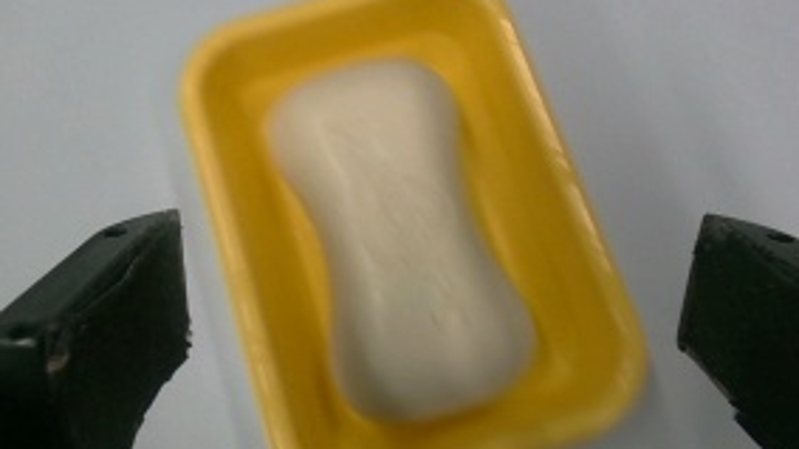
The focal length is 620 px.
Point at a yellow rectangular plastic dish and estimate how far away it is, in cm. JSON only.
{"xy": [427, 15], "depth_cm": 17.6}
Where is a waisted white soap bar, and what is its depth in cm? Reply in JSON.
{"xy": [433, 334], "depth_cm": 14.1}
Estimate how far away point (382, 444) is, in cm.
14.7
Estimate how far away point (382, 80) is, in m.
0.156
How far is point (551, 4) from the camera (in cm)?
20.9
